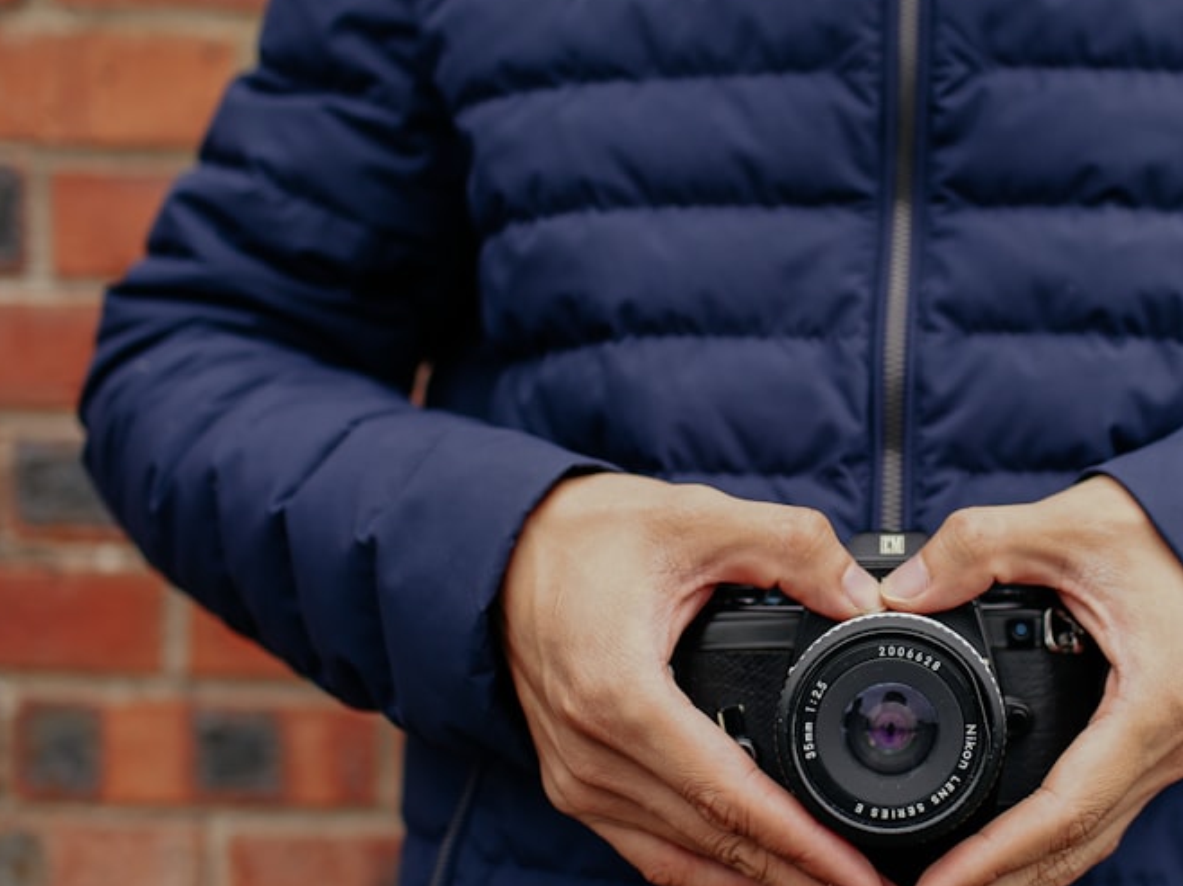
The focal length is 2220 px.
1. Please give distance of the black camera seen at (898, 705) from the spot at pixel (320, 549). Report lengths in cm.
roughly 21.7cm
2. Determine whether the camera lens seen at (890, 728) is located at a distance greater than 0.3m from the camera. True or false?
True.
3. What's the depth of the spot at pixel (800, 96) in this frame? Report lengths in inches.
Approximately 32.5in.
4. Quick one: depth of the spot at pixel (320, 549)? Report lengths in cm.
Depth: 79.0cm.
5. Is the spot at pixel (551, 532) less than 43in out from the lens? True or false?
True.
